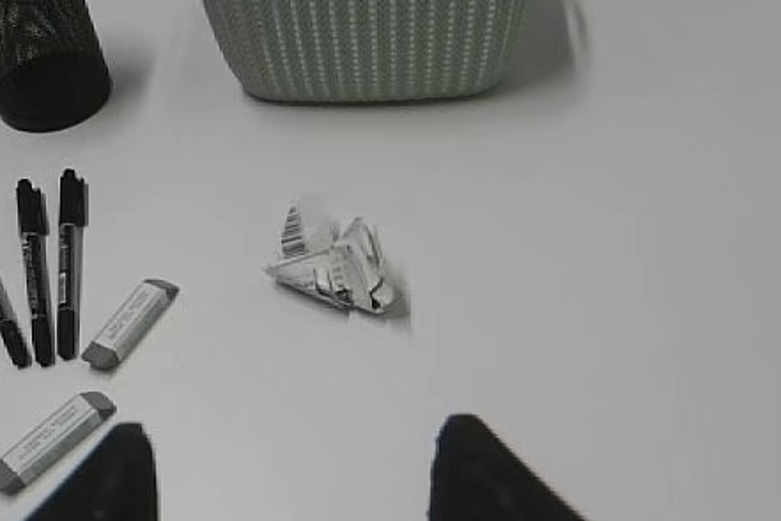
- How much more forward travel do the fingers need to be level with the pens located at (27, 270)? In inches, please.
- 12.9 inches
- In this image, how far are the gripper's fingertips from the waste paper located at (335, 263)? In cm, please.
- 31.9 centimetres
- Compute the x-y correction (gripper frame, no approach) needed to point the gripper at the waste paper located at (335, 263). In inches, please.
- right: 1.0 inches, down: 3.4 inches
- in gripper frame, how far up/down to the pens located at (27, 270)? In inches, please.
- down: 3.9 inches
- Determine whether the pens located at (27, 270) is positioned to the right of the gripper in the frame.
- no
